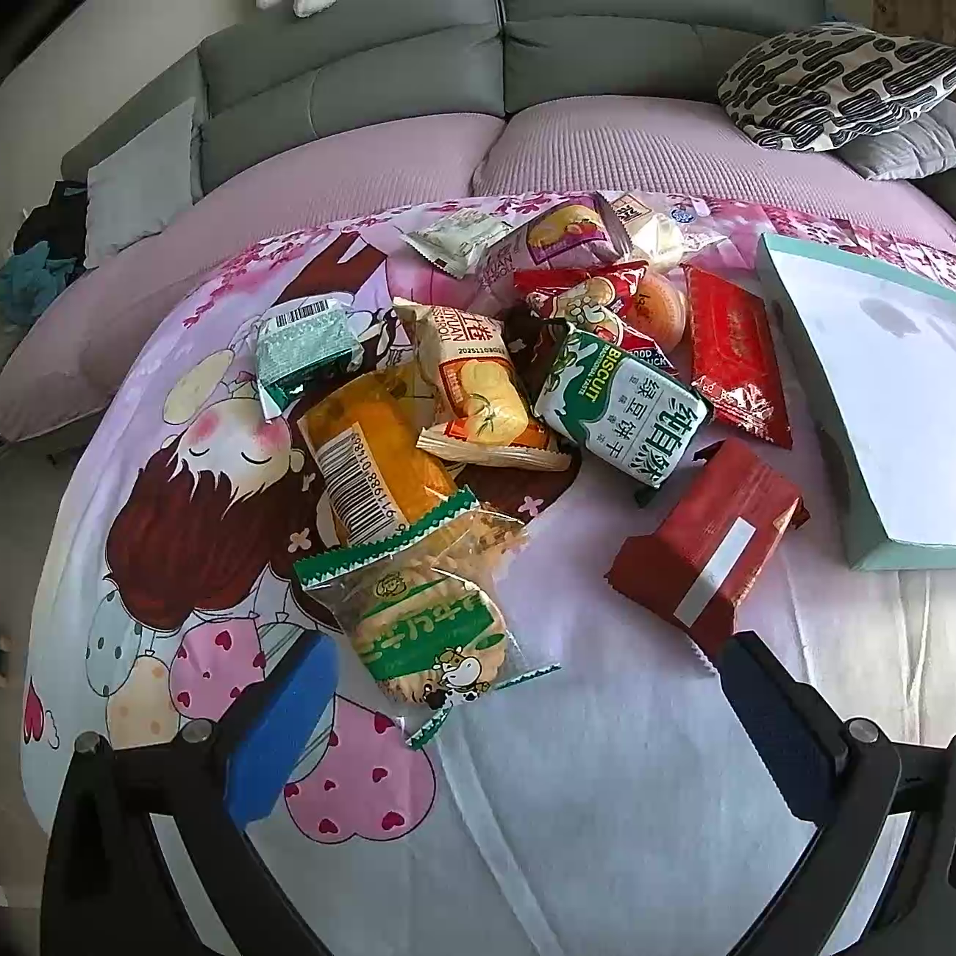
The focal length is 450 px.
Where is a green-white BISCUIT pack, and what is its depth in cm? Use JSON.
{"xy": [621, 409], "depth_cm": 16.3}
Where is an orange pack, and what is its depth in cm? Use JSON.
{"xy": [375, 457], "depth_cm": 15.2}
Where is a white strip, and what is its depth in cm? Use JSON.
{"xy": [714, 571], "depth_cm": 14.0}
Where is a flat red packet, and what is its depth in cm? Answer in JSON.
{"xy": [735, 361], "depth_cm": 19.0}
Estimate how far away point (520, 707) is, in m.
0.148
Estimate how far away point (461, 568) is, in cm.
14.1
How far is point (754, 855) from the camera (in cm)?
10.9
